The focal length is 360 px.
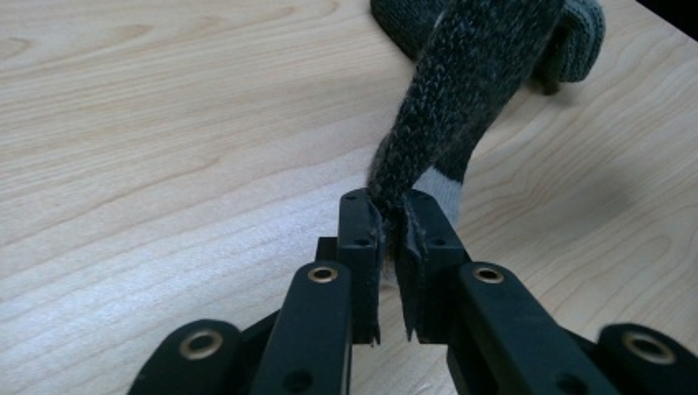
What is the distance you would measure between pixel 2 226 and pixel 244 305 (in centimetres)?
8.8

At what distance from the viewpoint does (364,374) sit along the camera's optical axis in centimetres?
16.9

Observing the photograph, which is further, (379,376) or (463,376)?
(379,376)

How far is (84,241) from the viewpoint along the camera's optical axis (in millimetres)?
133

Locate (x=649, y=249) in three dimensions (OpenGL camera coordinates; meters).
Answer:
(0.234, -0.040, -0.276)

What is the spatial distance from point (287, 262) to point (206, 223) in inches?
1.76

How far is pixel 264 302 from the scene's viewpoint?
16.2 centimetres

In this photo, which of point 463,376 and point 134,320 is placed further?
point 134,320

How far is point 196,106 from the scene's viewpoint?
0.225 m

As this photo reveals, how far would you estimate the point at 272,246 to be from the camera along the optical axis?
0.613 ft

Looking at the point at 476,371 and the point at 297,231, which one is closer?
the point at 476,371

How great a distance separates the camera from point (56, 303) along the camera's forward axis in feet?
0.378

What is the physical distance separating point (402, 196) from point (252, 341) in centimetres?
5.4

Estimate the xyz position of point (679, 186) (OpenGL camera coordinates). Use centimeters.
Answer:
(29.8, 1.0, -32.0)

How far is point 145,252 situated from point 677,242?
373mm

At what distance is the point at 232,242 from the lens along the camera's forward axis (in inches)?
6.84

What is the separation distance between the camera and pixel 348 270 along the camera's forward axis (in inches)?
2.87

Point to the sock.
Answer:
[461,89]
